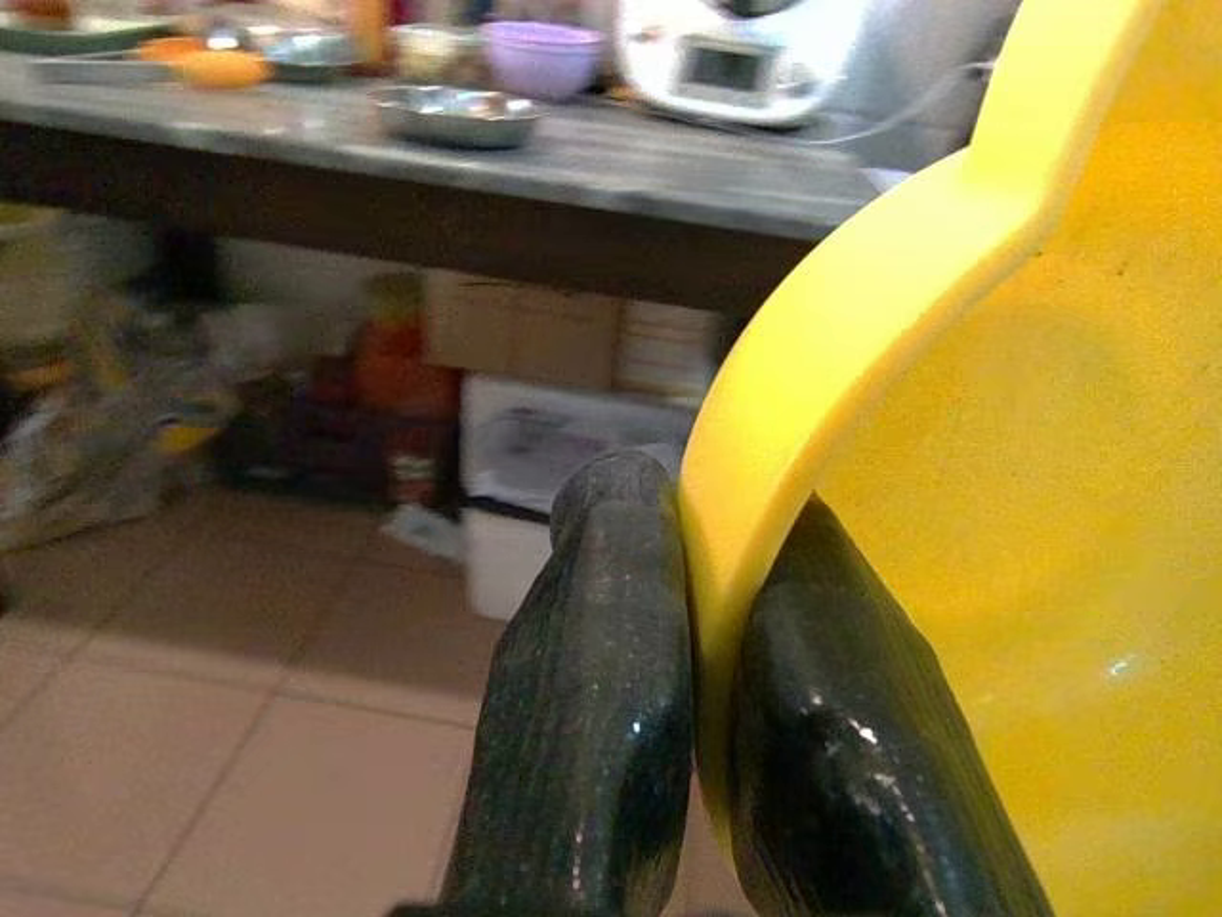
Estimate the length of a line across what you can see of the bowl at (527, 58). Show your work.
Actual span ≈ 12.6 cm
Edges: (488, 53), (595, 68)
Apparent span = √((595 − 488)² + (68 − 53)²) = 108 px
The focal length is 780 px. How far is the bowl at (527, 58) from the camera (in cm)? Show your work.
Depth = focal length × actual span ÷ apparent span = 780 × 12.6 ÷ 108 = 91.0 cm
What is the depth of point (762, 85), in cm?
88.9
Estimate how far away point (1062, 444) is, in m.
0.13
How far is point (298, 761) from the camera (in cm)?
91.0
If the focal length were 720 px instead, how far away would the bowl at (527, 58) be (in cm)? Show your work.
Depth = focal length × actual span ÷ apparent span = 720 × 12.6 ÷ 108 = 84.0 cm
